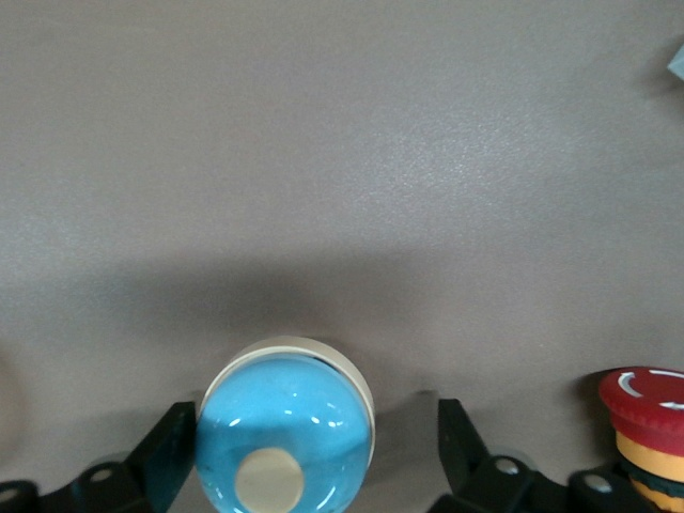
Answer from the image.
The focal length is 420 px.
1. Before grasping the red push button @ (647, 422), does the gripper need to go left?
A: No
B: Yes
A
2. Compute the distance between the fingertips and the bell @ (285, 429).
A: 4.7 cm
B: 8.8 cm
A
